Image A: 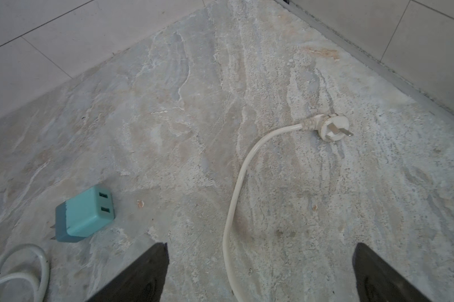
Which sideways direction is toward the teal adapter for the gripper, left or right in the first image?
Left
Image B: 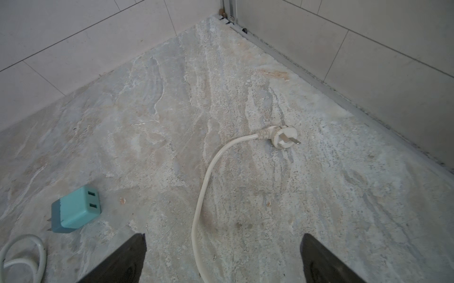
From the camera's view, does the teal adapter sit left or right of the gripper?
Left
